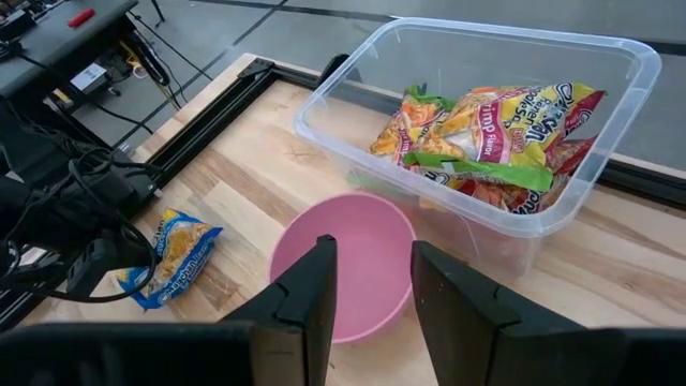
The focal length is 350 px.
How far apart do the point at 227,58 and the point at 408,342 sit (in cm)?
302.8

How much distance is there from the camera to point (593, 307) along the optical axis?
0.303 metres

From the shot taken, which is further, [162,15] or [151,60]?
[162,15]

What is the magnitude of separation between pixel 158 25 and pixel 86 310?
4.408 meters

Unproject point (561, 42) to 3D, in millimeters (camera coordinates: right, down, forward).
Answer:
(183, -127, 290)

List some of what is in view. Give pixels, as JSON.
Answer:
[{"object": "pink bowl", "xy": [343, 257]}]

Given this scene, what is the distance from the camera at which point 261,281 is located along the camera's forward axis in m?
0.435

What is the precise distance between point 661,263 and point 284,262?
1.127ft

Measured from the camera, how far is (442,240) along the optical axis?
0.377m

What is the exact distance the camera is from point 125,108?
2.950 metres

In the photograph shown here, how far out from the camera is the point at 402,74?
1.418 ft

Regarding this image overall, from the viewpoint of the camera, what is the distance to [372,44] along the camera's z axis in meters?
0.384

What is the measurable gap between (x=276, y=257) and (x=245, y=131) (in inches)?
13.70

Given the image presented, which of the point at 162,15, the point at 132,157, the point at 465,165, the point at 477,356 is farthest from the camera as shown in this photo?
the point at 162,15

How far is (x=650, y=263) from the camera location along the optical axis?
307 millimetres

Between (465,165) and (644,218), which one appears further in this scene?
(644,218)

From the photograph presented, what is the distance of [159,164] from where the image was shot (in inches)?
25.52

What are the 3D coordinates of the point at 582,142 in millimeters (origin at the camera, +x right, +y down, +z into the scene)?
(193, -42, 279)
